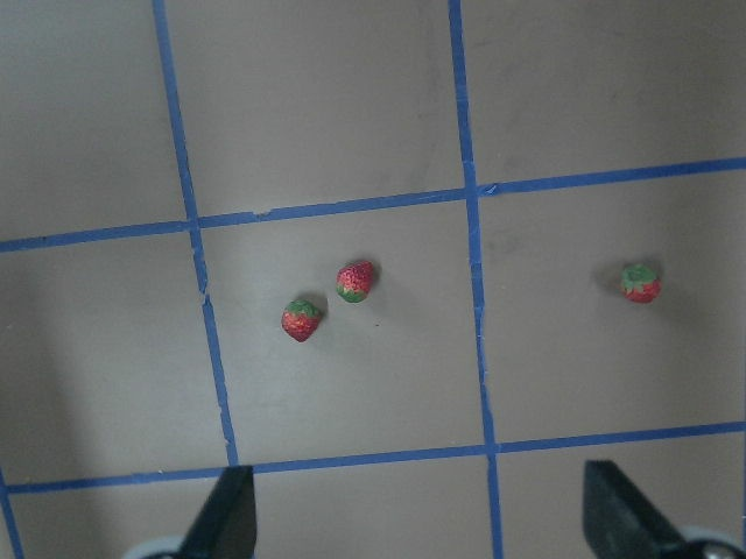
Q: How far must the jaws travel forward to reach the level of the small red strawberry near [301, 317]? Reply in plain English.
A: Still 0.299 metres.
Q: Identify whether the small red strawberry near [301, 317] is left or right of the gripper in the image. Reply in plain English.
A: Left!
